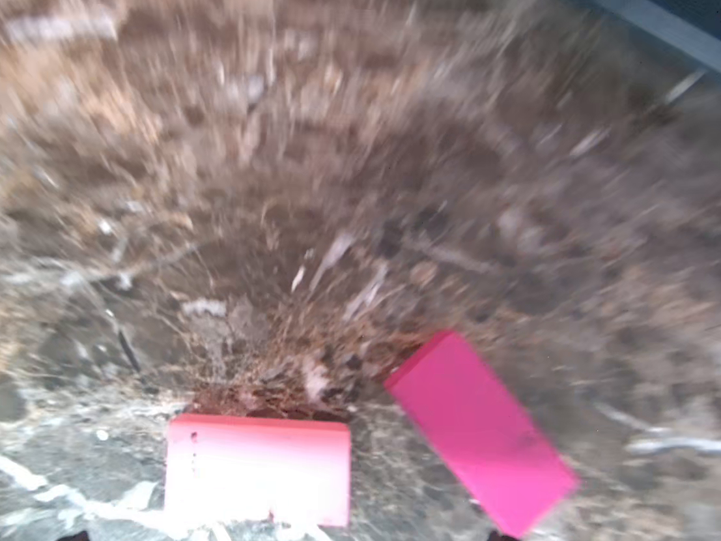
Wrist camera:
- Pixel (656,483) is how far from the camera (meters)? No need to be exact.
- Approximately 0.17 meters
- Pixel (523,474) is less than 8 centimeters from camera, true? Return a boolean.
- False
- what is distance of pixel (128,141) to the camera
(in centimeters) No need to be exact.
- Approximately 15 centimeters
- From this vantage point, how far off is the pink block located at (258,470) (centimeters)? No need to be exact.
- Approximately 13 centimeters
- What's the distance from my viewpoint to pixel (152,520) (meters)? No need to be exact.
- Approximately 0.14 meters
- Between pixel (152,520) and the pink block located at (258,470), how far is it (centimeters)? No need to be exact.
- Approximately 5 centimeters
